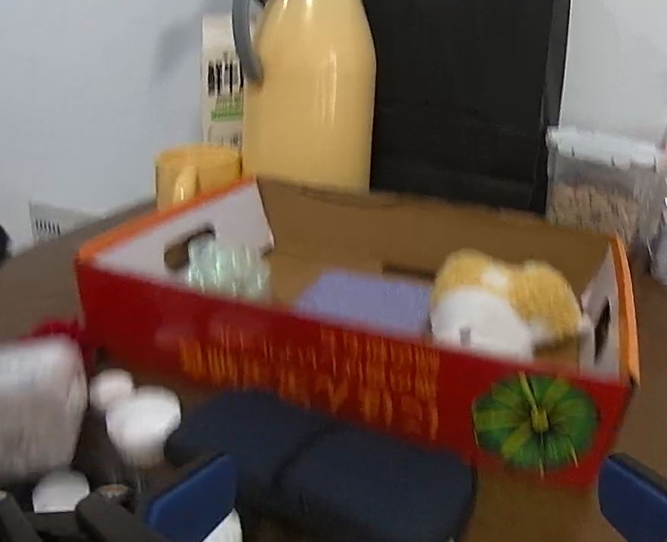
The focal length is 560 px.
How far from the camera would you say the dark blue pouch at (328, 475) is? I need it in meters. 0.221
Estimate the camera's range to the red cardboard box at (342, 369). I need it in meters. 0.270
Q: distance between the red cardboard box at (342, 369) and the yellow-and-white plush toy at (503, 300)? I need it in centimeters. 12.0
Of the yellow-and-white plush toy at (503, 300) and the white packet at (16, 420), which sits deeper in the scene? yellow-and-white plush toy
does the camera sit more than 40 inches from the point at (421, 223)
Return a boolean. False
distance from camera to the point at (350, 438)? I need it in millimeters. 243
